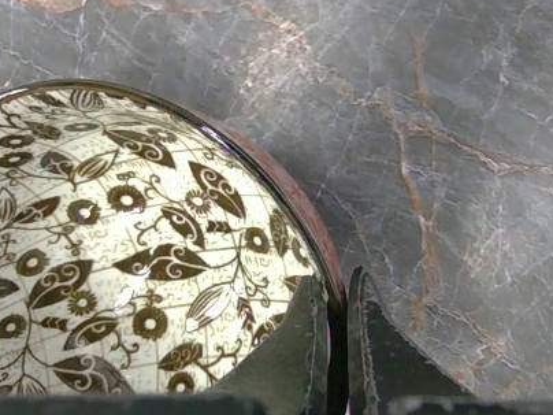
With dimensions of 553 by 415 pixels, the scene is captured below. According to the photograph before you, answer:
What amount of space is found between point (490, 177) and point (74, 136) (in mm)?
121

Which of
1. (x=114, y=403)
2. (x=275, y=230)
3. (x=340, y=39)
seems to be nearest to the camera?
(x=114, y=403)

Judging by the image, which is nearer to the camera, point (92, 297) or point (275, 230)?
point (275, 230)

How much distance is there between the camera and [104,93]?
0.135m

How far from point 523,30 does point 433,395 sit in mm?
139

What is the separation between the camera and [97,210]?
0.603ft

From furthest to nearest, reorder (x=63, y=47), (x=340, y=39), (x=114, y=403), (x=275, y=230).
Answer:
(x=63, y=47)
(x=340, y=39)
(x=275, y=230)
(x=114, y=403)

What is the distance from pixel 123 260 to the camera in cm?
19.1

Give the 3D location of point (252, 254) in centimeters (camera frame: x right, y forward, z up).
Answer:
(-0.6, 17.7, -1.4)

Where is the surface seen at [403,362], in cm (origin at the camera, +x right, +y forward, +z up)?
(1.9, 8.7, -2.3)

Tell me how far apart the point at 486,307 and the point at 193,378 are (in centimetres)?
9.5

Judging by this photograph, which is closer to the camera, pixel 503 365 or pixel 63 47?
pixel 503 365

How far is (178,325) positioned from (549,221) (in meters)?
0.121

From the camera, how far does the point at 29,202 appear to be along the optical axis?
0.174 m

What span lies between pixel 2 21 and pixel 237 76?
8.4 cm

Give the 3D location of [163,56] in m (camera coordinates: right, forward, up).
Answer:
(-0.036, 0.201, 0.049)

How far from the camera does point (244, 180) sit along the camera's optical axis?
164mm

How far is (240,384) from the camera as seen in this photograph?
0.270 feet

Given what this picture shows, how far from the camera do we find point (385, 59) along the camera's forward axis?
0.605 ft

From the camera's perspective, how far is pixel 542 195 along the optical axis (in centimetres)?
17.6

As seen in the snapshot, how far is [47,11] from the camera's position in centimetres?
20.9

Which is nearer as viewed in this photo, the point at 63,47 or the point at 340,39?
the point at 340,39
